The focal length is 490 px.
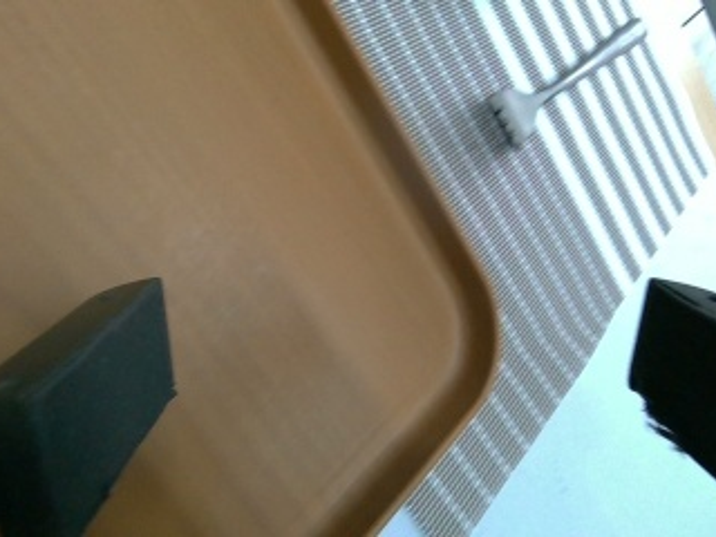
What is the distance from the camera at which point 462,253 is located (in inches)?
6.60

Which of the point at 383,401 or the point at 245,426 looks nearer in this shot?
the point at 245,426

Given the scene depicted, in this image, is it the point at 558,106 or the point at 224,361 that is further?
the point at 558,106

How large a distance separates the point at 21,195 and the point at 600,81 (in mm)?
264

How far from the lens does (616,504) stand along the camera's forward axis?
0.213 meters

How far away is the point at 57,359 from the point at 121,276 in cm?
5.8

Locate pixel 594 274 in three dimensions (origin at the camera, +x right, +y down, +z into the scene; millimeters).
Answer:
(110, 3, 227)

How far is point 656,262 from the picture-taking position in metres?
0.261

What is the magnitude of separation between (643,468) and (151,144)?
0.813 feet

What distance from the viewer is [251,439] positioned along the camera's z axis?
0.128 metres

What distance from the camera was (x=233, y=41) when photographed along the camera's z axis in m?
0.140

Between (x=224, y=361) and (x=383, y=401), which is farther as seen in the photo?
(x=383, y=401)

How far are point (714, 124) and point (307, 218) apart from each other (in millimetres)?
359

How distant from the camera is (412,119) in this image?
0.177m

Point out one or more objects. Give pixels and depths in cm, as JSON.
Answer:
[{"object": "fork", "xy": [520, 110], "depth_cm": 20.8}]

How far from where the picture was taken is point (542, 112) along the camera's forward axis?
222mm

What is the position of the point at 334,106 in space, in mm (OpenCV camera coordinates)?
(-7, -52, 156)

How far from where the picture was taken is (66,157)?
113mm
